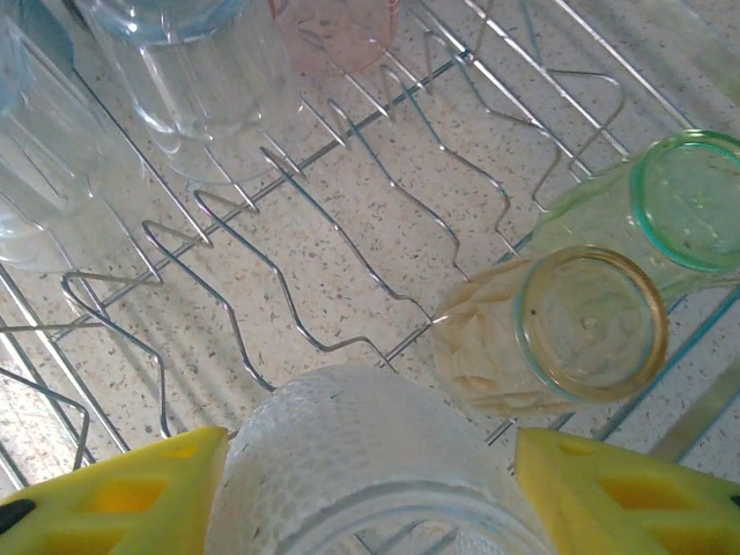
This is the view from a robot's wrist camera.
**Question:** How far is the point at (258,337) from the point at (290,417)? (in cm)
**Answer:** About 16.3 cm.

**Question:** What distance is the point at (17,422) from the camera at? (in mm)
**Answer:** About 227 mm.

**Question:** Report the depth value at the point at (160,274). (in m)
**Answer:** About 0.252 m.

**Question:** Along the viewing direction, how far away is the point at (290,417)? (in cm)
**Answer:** About 9.1 cm.

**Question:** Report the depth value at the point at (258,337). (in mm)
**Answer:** About 247 mm.

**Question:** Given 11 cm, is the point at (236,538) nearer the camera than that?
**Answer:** Yes.

